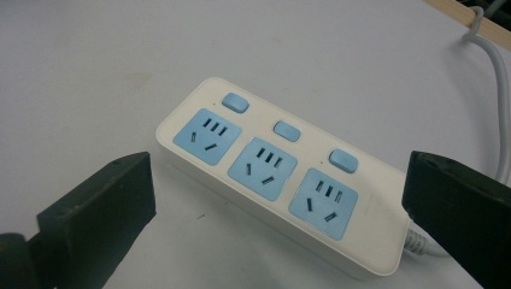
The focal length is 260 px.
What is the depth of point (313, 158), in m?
0.170
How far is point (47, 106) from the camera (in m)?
0.206
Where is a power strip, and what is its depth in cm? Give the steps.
Position in the image: (299, 177)
Edge pixels: (174, 111), (404, 239)
Apparent span = √((404 − 174)² + (239 − 111)²) = 263 px
True span ≈ 16.2 cm
Depth = focal length × true span / apparent span = 260 × 16.2 / 263 = 16.0 cm
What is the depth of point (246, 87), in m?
0.234
